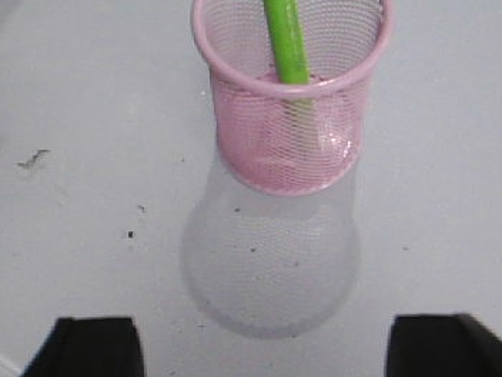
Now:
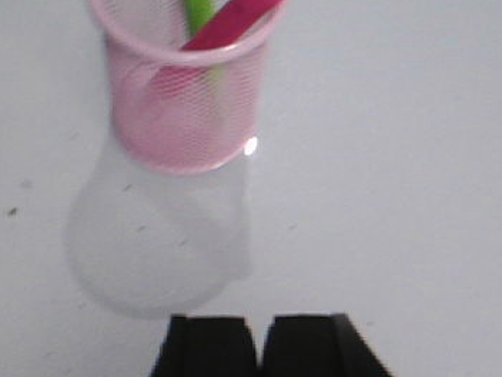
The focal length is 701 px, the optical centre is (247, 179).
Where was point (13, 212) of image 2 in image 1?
[129, 235]
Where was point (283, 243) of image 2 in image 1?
[392, 262]
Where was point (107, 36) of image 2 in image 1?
[213, 68]
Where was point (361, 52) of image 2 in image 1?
[464, 64]
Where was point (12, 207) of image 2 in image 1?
[128, 231]
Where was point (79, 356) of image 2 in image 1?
[201, 375]
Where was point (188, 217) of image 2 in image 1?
[298, 238]
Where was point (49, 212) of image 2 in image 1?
[166, 236]
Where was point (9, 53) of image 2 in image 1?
[121, 86]
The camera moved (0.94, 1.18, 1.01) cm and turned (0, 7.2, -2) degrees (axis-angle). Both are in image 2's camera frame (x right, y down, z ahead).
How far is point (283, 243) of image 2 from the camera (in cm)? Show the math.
Same point in image 1: (392, 262)
Lens distortion: small
Corrected for the turn = (392, 262) rotated by (0, -7.2, 2) degrees = (299, 264)
Shift in y = 264 - 243 = 21 px
Pixels from centre = 264 - 179 = 85 px
Depth = (focal length × move down - pixels from centre × move ahead) / shift = (701 × 1.18 - 85 × 1.01) / 21 = (827.18 - 85.85) / 21 = 741.33 / 21 = 35.3 cm
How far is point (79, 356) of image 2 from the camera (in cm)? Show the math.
Same point in image 1: (201, 375)
Lens distortion: small
Corrected for the turn = (201, 375) rotated by (0, -7.2, 2) degrees = (104, 375)
Shift in x = 104 - 79 = 25 px
Pixels from centre = 104 - 247 = -143 px
Depth = (focal length × move right - pixels from centre × move ahead) / shift = (701 × 0.94 - (-143) × 1.01) / 25 = (658.94 - (-144.43)) / 25 = 803.37 / 25 = 32.1 cm
